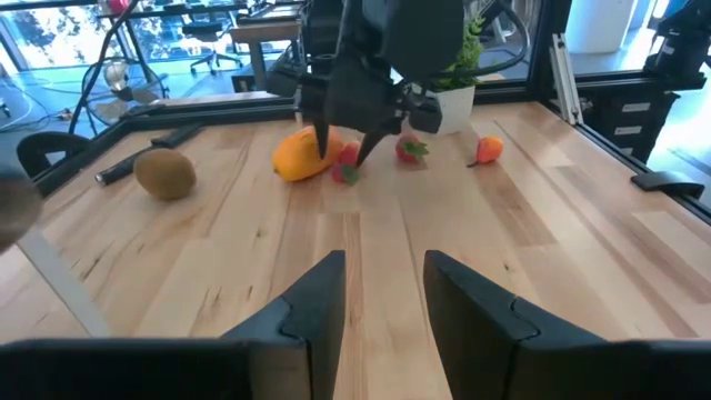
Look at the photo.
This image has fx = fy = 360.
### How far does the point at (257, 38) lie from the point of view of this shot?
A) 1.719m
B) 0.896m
A

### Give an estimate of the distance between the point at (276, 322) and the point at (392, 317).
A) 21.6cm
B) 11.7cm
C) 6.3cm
A

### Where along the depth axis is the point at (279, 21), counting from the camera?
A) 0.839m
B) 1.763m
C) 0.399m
B

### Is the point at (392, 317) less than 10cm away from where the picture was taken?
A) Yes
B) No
B

